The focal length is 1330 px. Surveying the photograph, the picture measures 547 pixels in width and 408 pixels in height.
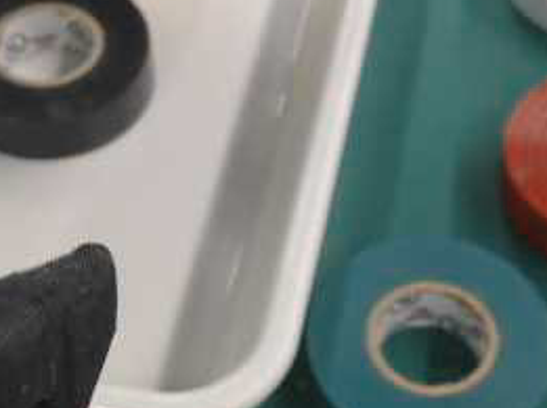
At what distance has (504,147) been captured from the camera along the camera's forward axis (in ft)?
1.352

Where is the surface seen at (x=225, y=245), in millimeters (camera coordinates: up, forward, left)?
(-13, 409, 15)

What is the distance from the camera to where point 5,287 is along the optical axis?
0.141 m

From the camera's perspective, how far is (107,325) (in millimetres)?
165

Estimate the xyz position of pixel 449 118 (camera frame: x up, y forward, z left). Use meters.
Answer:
(0.029, 0.441, -0.058)

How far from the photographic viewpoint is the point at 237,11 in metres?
0.470

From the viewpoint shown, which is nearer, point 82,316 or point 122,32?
point 82,316

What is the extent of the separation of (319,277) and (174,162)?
6.4 cm

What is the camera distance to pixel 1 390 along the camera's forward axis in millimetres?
122

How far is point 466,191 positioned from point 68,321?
29.2 cm

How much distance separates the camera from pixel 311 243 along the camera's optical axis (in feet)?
1.181

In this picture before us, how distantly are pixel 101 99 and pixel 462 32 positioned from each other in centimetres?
13.2

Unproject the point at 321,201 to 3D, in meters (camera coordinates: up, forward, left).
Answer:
(0.001, 0.368, -0.013)

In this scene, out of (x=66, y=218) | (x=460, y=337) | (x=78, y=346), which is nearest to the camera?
(x=78, y=346)

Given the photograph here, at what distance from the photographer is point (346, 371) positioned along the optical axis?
1.185 feet

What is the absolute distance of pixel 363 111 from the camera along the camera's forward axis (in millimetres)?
443

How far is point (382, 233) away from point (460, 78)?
7.1cm

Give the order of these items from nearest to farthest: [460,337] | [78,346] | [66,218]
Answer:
[78,346] < [460,337] < [66,218]

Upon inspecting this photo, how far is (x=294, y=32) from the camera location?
1.523 ft

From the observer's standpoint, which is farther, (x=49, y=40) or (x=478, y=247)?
(x=49, y=40)

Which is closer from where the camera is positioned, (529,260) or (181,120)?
(529,260)

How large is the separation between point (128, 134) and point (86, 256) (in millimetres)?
278

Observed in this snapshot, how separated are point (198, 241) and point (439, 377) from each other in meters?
0.086
